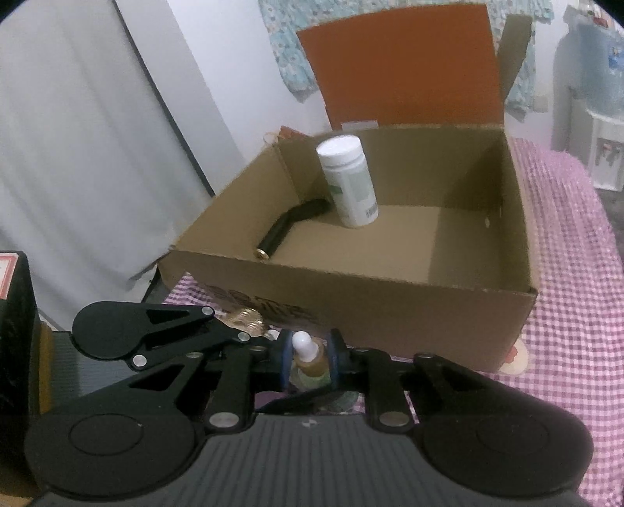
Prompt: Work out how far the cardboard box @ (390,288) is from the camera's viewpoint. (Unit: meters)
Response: 0.162 meters

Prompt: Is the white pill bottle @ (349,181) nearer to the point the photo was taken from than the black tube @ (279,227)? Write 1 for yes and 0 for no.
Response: 1

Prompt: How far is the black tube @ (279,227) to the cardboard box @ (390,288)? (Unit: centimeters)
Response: 24.6 centimeters

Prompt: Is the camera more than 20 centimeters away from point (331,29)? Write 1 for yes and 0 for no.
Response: 1

